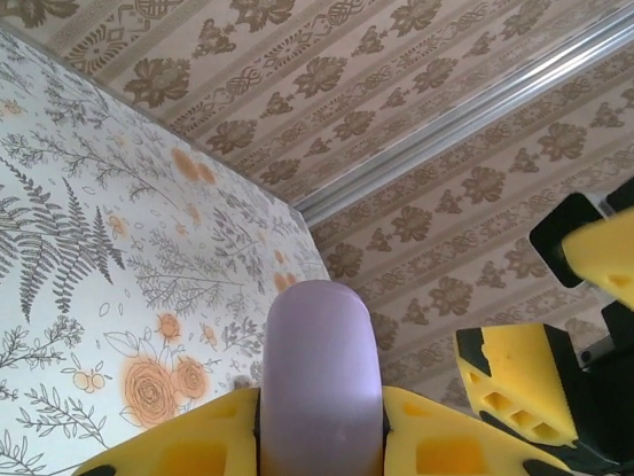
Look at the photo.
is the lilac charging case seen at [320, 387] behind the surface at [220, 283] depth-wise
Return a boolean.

False

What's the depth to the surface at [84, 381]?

8.9in.

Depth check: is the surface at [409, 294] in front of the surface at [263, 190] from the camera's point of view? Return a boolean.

False

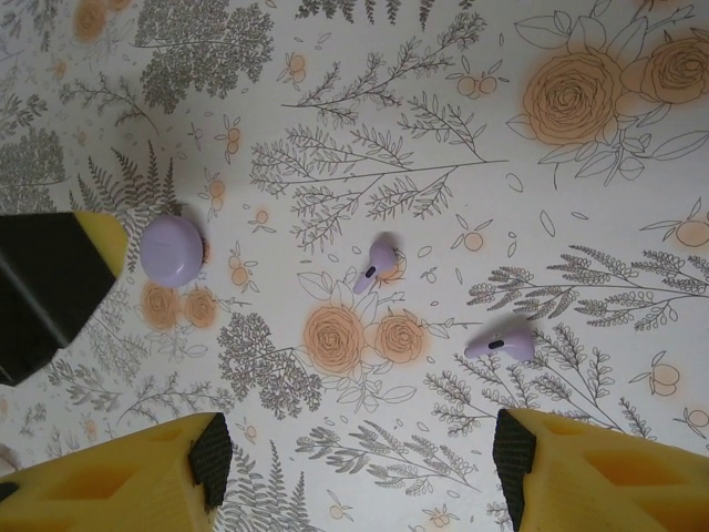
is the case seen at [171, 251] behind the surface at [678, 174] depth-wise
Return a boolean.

True

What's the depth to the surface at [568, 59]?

7.6in.

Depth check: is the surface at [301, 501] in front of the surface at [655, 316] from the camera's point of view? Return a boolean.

False

